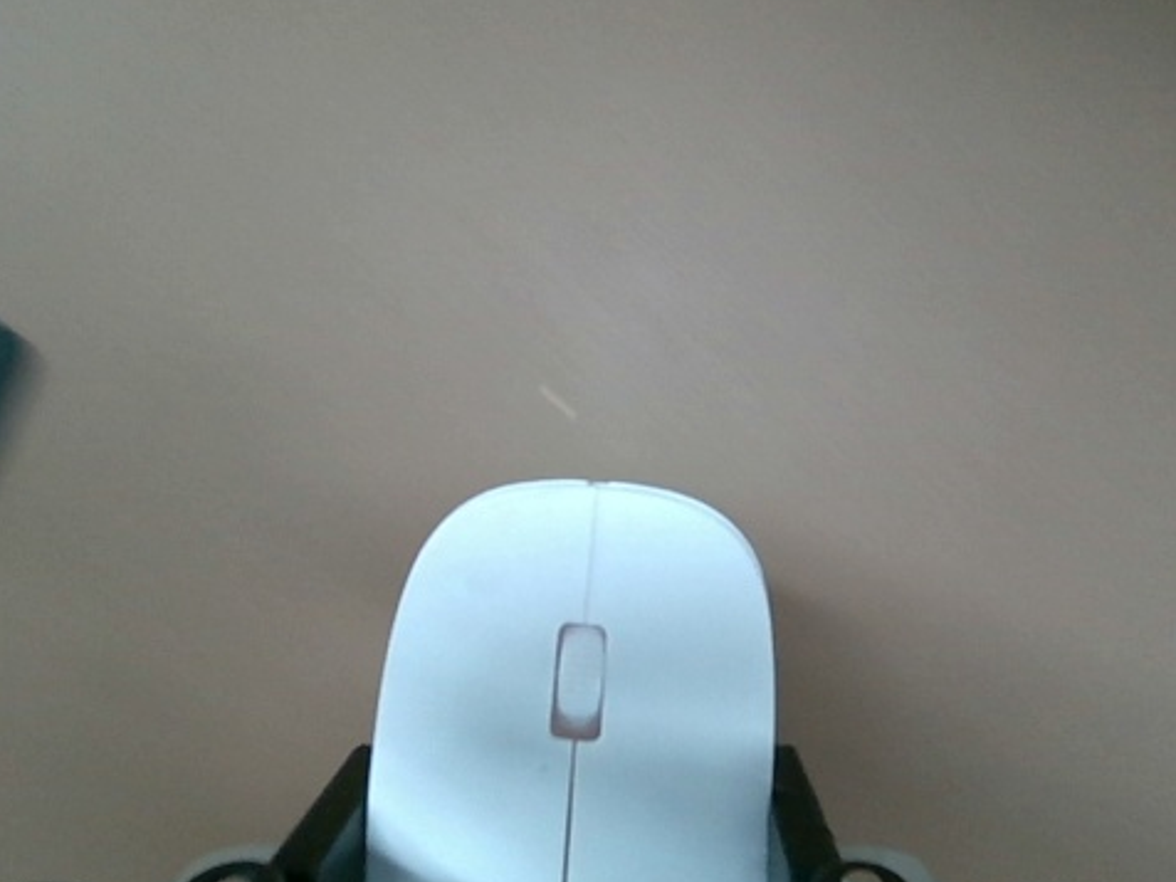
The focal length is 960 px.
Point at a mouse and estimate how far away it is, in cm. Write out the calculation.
Pixel: (571, 777)
Opposite edges: (374, 742), (771, 756)
Size in the image = sqrt((771 - 374)^2 + (756 - 742)^2) = 397 px
Actual size ≈ 5.7 cm
Depth = focal length * actual size / size in the image = 960 * 5.7 / 397 = 13.8 cm
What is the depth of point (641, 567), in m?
0.141
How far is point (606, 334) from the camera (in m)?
0.286
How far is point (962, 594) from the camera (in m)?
0.278
